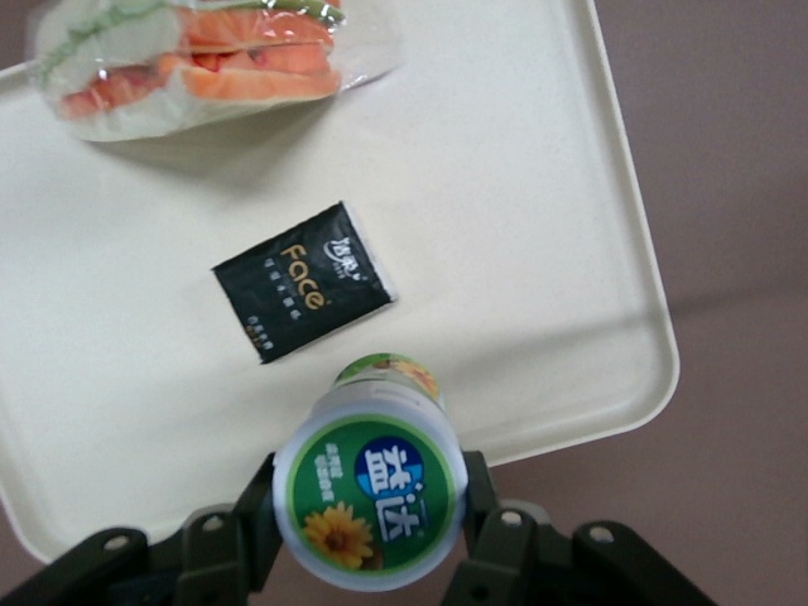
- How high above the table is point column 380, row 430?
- Roughly 13.6cm.
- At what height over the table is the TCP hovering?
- Roughly 11.3cm.
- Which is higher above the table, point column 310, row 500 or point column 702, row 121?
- Point column 310, row 500.
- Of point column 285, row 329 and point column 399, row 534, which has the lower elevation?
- Point column 285, row 329.
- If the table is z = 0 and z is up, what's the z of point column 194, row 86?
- Roughly 10.2cm.
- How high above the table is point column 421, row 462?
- Roughly 13.7cm.
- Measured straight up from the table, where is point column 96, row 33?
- Roughly 7.4cm.
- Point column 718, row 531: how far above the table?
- Roughly 0.0cm.
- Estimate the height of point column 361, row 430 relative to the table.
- Roughly 13.7cm.
